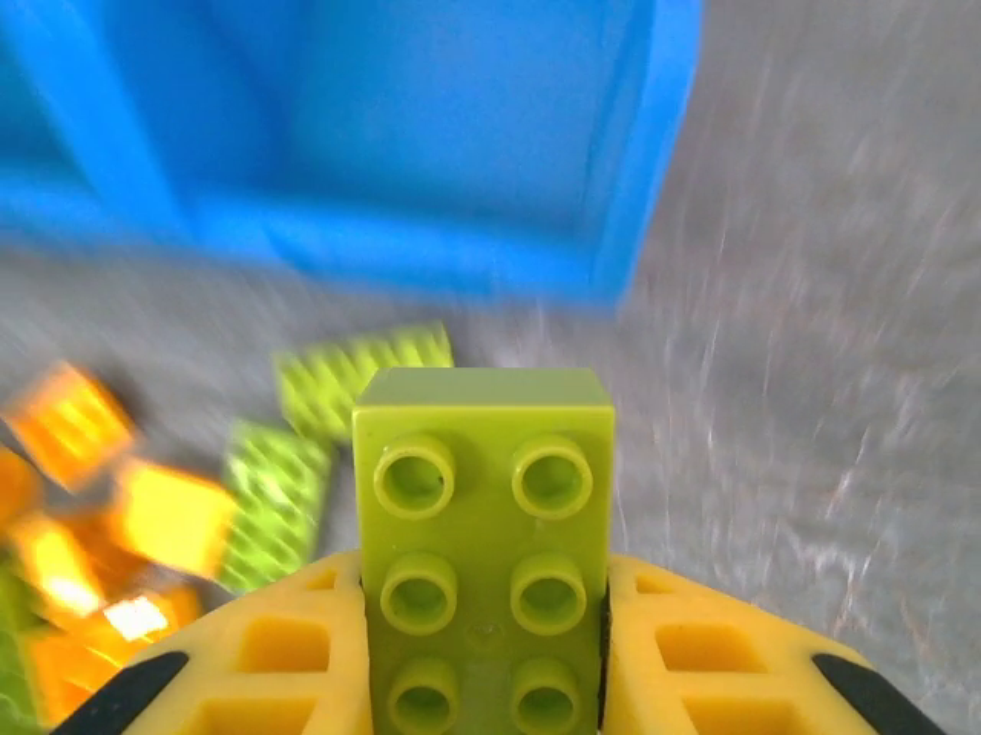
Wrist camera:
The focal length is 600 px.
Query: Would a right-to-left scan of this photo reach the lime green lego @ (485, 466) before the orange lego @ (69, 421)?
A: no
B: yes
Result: B: yes
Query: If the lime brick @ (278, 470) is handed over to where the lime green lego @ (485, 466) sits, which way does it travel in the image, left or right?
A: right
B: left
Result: A: right
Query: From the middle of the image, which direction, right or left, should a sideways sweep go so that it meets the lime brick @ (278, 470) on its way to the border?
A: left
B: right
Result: A: left
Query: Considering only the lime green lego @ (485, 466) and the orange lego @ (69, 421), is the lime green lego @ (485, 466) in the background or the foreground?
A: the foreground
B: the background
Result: A: the foreground
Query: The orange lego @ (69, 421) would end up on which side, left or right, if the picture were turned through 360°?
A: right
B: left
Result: B: left
